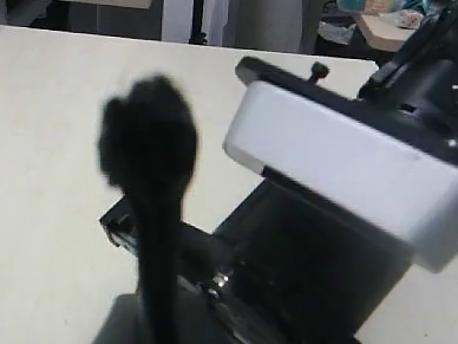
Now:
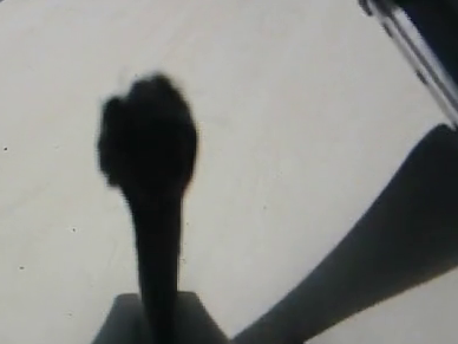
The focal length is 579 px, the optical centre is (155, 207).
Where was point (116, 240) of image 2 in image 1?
out of view
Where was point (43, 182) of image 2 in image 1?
out of view
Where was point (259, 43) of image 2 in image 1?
[37, 159]
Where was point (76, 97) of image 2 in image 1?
out of view
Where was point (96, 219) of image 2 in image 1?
out of view
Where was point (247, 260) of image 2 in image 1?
out of view
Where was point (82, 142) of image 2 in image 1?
out of view
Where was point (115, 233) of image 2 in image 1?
out of view
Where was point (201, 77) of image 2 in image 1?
out of view
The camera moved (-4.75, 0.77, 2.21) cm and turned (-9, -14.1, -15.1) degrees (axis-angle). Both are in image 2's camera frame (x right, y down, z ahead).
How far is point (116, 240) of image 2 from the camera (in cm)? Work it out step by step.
In image 1: out of view, so can't triangulate
Depth ≈ 37.2 cm
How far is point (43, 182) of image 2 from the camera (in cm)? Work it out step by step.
In image 1: out of view, so can't triangulate
Depth ≈ 40.3 cm
